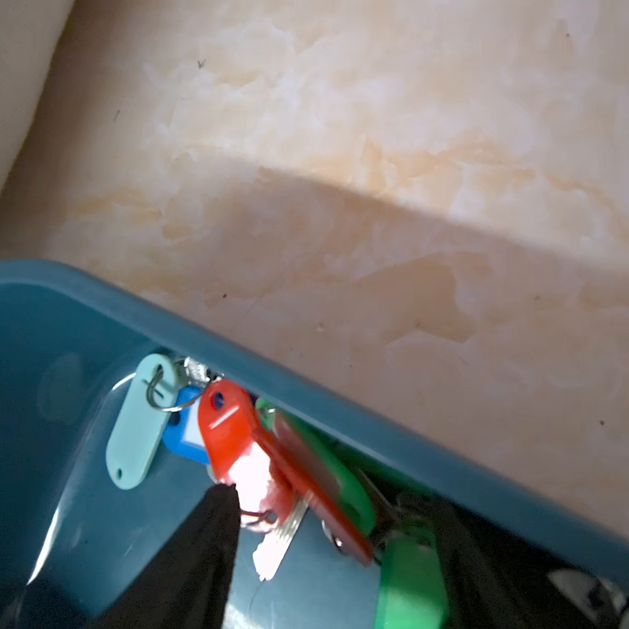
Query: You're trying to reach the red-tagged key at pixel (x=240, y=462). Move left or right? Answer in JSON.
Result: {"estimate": "left"}
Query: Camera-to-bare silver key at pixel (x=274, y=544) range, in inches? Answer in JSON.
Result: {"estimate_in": 4.7}
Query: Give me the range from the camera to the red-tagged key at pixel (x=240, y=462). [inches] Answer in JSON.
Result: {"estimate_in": 4.3}
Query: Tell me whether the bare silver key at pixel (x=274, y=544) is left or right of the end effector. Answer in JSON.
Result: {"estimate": "left"}
